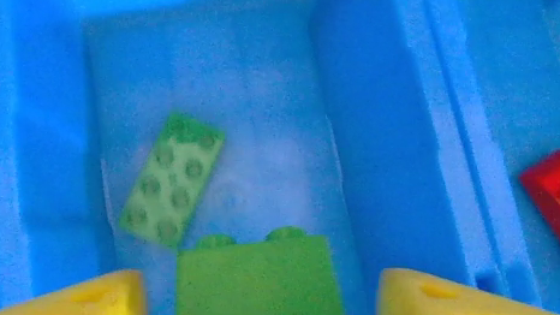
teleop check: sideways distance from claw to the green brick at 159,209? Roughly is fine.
left: 50 millimetres
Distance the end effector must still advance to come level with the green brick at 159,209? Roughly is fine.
122 millimetres
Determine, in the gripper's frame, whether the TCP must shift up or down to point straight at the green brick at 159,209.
down
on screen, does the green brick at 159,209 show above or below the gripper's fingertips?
above
